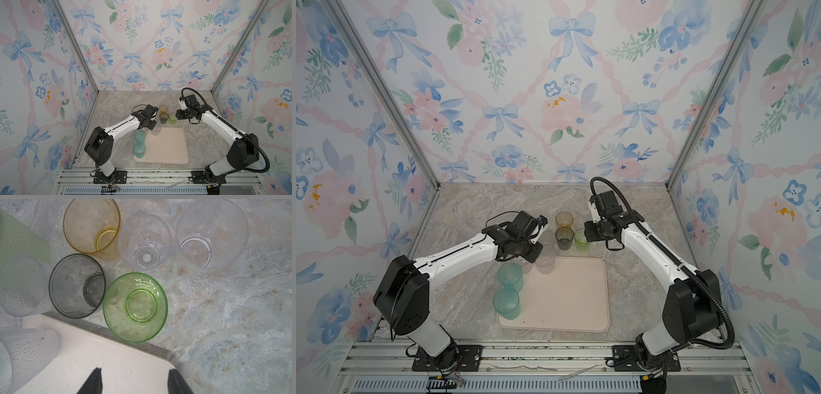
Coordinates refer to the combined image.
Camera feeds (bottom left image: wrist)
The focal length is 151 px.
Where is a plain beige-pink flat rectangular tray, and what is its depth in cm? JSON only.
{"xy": [129, 354], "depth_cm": 24.1}
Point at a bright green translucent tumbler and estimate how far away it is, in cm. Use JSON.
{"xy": [135, 306], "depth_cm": 24.6}
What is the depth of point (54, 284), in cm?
19.1
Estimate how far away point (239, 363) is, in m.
0.221
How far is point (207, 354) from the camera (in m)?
0.228
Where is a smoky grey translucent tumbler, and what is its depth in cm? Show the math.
Pixel: (76, 286)
Endpoints: (48, 286), (105, 286)
Span in pixels = 105 − 48 = 57 px
Actual span ≈ 8.7 cm
Depth = focal length × actual span / span in pixels = 151 × 8.7 / 57 = 23.0 cm
